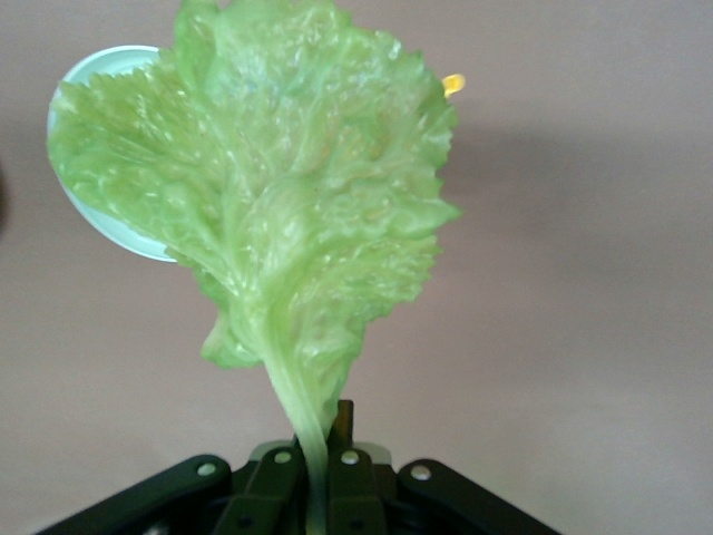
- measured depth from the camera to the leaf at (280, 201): 13.6 centimeters
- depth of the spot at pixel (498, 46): 36.6 centimeters
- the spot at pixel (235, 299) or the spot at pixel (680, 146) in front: the spot at pixel (235, 299)
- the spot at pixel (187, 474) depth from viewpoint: 10.8 centimeters
